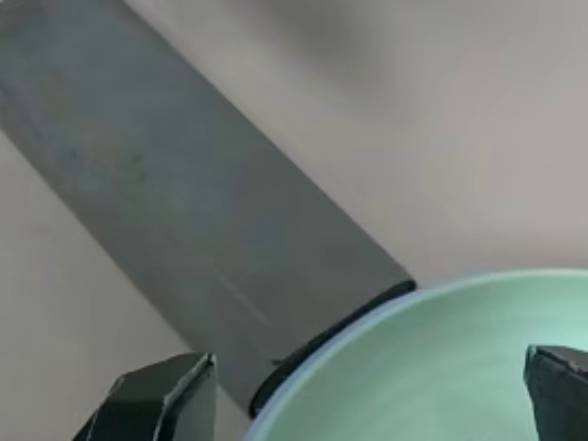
The range from the camera to point (165, 377) is 8.2 centimetres.
Measured from the camera, point (180, 416) is 7.1 centimetres away.
From the lens, point (405, 379) is about 17.1 centimetres away.
In this image, the depth of point (22, 258) is roughly 20.0 centimetres.
Point (556, 379) appears at a camera distance of 8.9 centimetres.
The actual distance between point (165, 377) and point (22, 258) is close to 13.0 centimetres.
